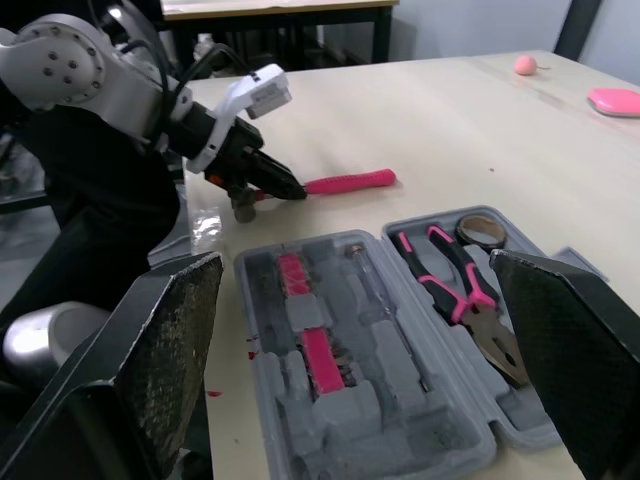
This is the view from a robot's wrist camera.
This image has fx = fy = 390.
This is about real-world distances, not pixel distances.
As the crow flies, the spot at (200, 139) to the spot at (546, 265) is 30 centimetres.
Straight-line distance, the spot at (453, 281) to the spot at (301, 293): 12 centimetres.
In camera coordinates, the spot at (546, 265) has a depth of 8 centimetres.
The camera depth at the spot at (436, 216) is 35 centimetres.
